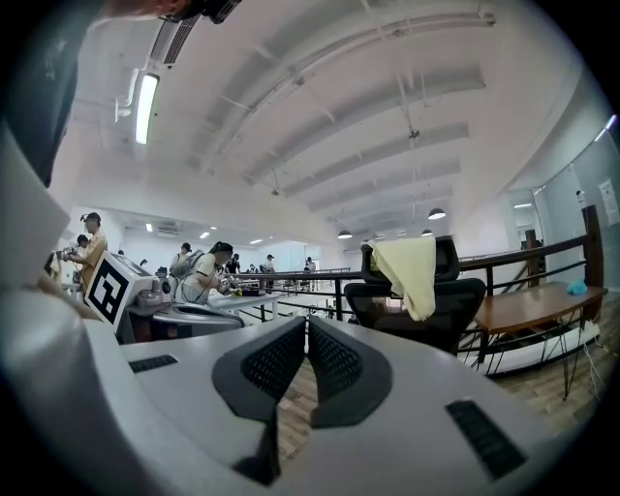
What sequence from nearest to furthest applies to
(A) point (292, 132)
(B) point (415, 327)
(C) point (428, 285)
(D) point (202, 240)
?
1. (C) point (428, 285)
2. (B) point (415, 327)
3. (A) point (292, 132)
4. (D) point (202, 240)

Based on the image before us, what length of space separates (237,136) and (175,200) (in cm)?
232.5

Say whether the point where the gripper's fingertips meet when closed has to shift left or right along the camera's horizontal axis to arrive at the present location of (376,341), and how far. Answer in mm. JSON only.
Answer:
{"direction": "right", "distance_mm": 40}

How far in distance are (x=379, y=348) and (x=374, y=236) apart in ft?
23.545

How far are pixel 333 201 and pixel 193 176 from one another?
4.495 meters

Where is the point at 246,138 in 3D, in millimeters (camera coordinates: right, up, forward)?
(-1279, 2189, 2456)

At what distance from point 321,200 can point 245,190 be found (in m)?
2.685

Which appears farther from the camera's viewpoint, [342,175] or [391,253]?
[342,175]

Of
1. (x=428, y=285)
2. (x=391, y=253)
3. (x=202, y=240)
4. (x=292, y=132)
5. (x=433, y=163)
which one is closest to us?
(x=428, y=285)

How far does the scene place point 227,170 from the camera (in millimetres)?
3339

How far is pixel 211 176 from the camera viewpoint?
3.377 meters

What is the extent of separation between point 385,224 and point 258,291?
6103mm

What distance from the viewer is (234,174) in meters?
3.580

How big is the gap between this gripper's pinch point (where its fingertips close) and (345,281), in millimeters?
1510

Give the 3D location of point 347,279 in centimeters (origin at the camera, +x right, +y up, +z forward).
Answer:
(39.7, -35.7, 149.0)

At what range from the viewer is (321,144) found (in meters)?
2.912

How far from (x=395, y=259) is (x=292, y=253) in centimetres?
578.7

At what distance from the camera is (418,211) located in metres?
4.902

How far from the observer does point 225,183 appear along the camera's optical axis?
3.703 metres

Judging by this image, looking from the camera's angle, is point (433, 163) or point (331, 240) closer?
point (433, 163)

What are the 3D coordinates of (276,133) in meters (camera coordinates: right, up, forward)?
(-0.663, 2.268, 2.498)

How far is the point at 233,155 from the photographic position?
285.5 cm

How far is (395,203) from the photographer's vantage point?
4.883 meters

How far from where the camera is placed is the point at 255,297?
173.2cm

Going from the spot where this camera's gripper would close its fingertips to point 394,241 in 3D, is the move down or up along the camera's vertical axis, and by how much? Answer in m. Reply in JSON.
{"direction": "up", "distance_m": 0.064}

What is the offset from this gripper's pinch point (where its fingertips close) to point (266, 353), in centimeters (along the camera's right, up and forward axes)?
(-1.4, -0.1, -4.4)
